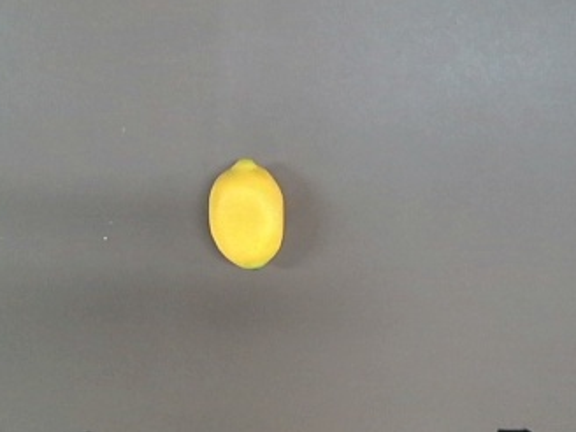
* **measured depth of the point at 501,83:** 0.562 m
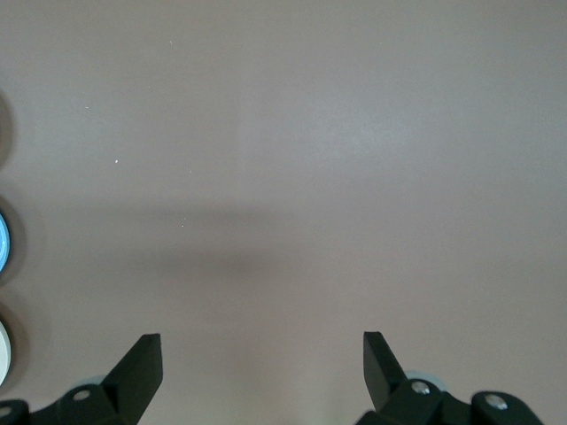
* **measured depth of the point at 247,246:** 0.608 m
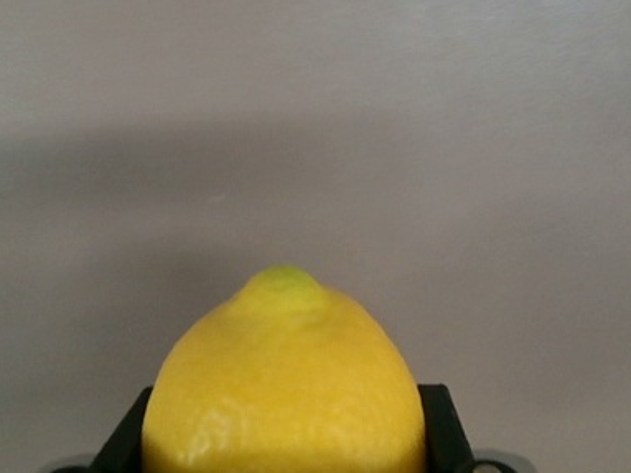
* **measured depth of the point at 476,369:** 0.265 m
